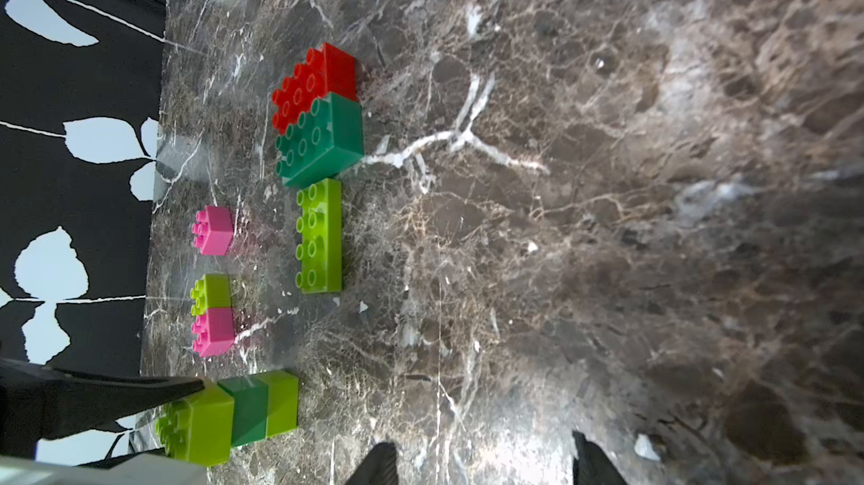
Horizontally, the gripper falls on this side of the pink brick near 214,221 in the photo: right
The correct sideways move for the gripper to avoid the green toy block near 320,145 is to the right.
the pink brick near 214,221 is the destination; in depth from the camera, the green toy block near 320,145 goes farther
